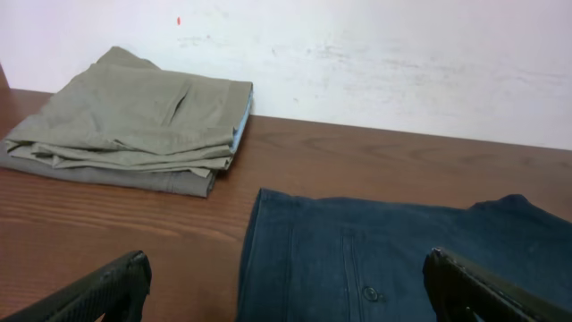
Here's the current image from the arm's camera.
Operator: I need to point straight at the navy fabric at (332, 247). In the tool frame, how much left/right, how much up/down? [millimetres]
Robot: Move 50 mm right and 154 mm down.
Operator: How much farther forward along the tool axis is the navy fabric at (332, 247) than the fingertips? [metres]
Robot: Looks like 0.176 m.
